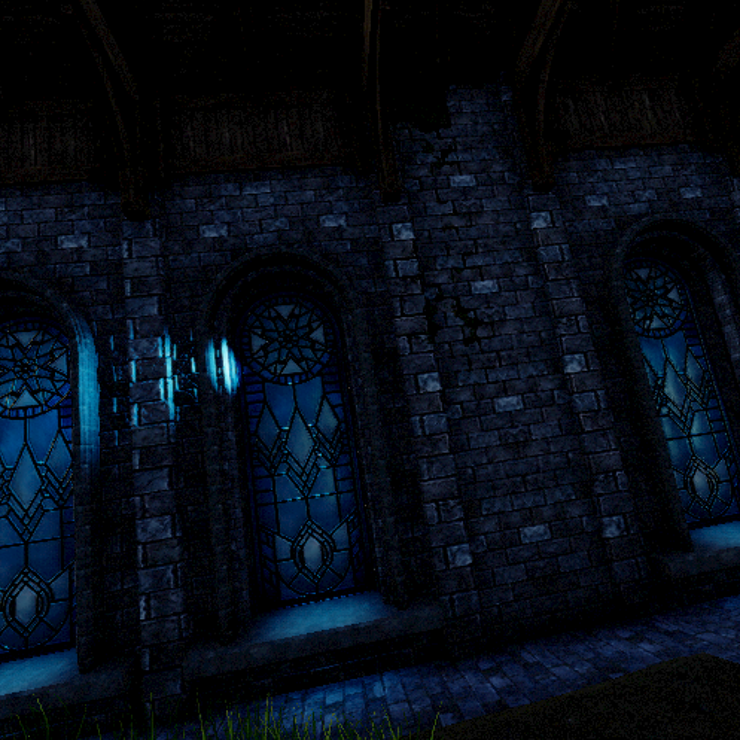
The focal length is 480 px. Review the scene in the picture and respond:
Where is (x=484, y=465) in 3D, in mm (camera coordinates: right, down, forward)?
(1328, 1102, 5406)

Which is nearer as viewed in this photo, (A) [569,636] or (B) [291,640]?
(B) [291,640]

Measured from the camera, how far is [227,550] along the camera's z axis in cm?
486

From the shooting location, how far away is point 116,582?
490 cm

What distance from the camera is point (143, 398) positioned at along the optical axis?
5.29 m

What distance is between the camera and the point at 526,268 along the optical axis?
604 cm

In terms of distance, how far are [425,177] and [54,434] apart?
5.42 meters

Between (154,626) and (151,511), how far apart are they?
1.10 m

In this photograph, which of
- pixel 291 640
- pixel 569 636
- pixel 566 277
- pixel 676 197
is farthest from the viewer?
pixel 676 197

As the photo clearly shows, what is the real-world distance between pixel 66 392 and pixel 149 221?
2215mm

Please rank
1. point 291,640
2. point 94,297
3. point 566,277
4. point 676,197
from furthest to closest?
point 676,197 > point 566,277 > point 94,297 > point 291,640

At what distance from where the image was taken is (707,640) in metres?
4.20

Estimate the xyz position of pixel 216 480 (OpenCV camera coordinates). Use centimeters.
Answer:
(-157, 114, 496)

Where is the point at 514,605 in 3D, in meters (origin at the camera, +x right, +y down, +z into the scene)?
(1.58, 2.57, 5.05)

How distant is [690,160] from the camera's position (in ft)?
21.7

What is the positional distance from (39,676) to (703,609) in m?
6.76

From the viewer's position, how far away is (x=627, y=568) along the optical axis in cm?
515

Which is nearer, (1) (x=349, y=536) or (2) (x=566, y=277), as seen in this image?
(1) (x=349, y=536)

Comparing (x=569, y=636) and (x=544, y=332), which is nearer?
(x=569, y=636)

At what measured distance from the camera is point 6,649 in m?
5.05

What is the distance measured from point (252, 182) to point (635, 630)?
22.0ft

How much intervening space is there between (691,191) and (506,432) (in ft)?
14.6

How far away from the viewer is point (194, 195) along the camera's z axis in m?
5.98
